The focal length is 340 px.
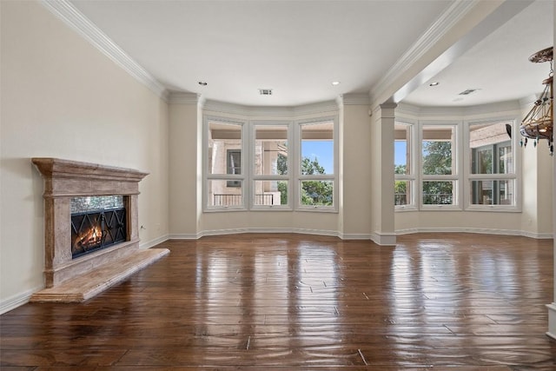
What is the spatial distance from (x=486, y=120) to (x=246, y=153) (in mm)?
5490

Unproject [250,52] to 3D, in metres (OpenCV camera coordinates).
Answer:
(-0.37, -1.77, 4.49)

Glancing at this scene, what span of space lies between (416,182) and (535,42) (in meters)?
3.98

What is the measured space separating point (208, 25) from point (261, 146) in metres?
4.14

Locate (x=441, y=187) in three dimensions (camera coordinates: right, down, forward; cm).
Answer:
(386, 4, 793)

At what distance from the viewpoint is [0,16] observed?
8.64 feet

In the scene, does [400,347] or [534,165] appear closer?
[400,347]

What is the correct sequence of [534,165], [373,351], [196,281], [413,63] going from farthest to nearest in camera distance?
[534,165] → [413,63] → [196,281] → [373,351]

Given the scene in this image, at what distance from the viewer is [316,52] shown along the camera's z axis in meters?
4.49

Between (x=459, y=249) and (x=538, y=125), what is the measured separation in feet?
7.78

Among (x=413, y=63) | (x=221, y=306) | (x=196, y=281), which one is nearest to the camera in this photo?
(x=221, y=306)

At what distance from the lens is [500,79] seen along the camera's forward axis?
18.9 ft

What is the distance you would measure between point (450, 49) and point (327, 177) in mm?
4099

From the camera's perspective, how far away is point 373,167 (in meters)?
6.47

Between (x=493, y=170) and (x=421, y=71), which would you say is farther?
(x=493, y=170)

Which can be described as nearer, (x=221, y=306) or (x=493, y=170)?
(x=221, y=306)

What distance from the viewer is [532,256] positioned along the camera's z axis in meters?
5.02

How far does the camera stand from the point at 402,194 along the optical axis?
25.4 ft

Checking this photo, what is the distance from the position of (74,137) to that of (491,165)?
322 inches

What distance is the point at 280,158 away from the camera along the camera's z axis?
777 cm

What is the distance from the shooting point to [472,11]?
10.2 feet

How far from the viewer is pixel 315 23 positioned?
3709 millimetres

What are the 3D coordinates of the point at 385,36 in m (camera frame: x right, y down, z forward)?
(1.28, -1.78, 4.03)
